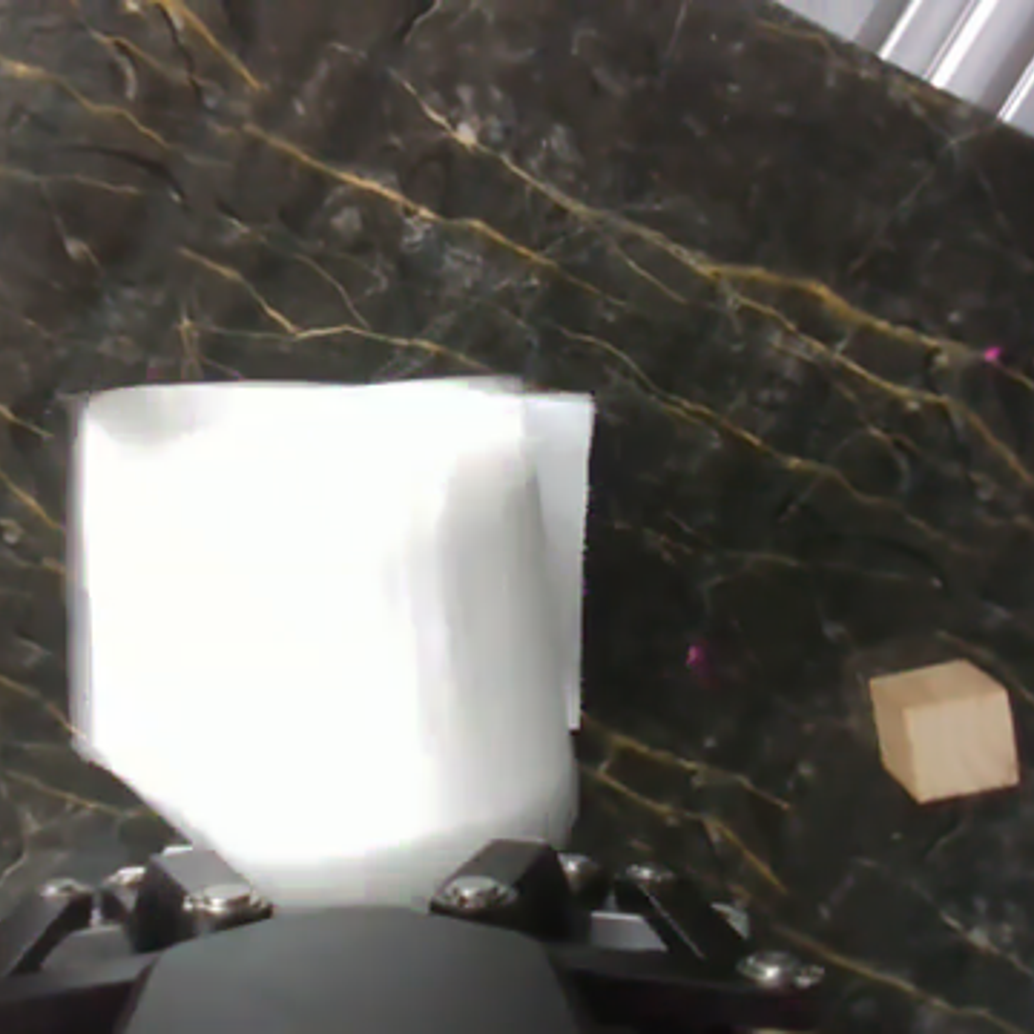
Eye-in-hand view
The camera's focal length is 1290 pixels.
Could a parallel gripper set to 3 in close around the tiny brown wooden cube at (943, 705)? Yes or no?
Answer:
yes
